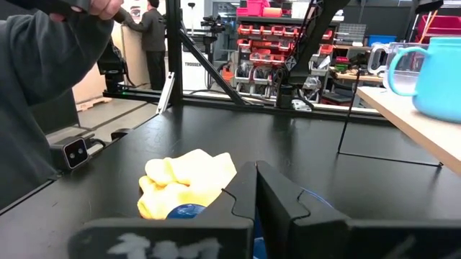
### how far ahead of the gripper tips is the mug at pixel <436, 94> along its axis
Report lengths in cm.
17.3 cm

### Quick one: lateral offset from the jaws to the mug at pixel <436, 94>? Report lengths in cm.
Right 22.8 cm

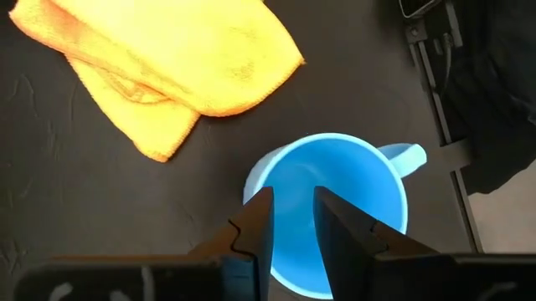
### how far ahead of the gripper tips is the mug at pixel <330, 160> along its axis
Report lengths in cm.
8.5 cm

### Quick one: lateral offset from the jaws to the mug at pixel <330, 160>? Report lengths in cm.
Right 3.3 cm

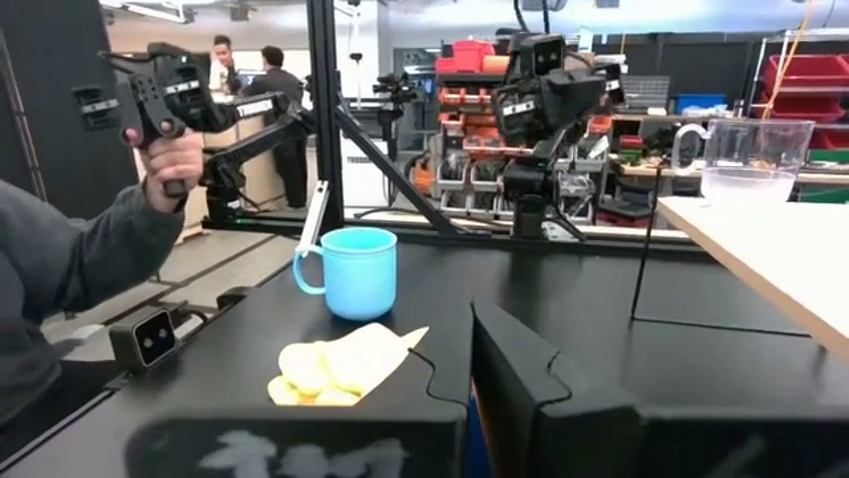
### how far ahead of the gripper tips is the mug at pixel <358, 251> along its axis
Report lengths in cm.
34.0 cm

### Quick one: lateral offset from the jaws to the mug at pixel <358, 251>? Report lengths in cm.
Left 8.6 cm

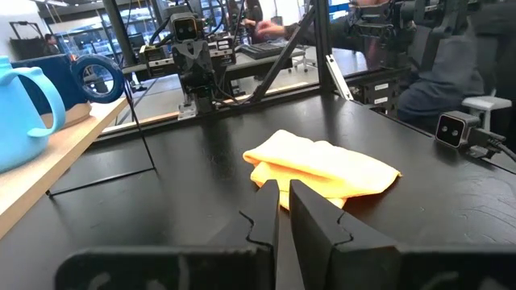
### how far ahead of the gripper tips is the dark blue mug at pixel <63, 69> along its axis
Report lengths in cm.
25.0 cm

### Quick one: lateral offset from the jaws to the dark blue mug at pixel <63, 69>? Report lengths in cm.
Left 26.5 cm

